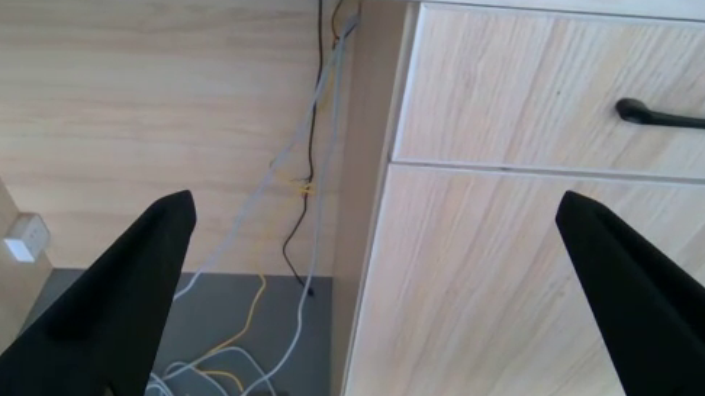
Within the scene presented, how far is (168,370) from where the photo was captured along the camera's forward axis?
1049mm

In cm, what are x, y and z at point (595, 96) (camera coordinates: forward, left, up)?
(34.8, -17.4, 7.1)

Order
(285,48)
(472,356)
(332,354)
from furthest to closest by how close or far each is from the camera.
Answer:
(332,354) → (285,48) → (472,356)

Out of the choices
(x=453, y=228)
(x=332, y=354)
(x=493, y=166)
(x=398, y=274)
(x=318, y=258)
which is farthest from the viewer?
(x=318, y=258)

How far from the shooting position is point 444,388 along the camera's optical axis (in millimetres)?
673

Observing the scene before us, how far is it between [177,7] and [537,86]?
63.8cm

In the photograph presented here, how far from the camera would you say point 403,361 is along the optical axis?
2.042ft

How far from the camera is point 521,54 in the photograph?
32.2 cm

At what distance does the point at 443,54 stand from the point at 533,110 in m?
0.087

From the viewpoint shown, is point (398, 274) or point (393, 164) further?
point (398, 274)

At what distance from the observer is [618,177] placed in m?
0.409

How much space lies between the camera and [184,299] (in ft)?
3.843

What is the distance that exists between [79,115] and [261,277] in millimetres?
558

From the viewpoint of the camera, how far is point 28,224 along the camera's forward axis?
103.8 cm

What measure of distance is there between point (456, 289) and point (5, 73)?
856 millimetres

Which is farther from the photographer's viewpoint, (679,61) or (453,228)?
(453,228)

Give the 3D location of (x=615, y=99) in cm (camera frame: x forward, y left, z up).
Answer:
(34.9, -18.9, 7.0)

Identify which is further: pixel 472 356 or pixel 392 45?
pixel 472 356

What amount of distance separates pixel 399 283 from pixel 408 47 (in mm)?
277

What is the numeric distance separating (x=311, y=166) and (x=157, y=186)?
0.343 meters

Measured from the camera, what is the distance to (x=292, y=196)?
3.417 ft

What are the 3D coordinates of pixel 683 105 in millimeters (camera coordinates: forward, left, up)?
(355, -242, 67)

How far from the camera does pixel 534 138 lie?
375 millimetres
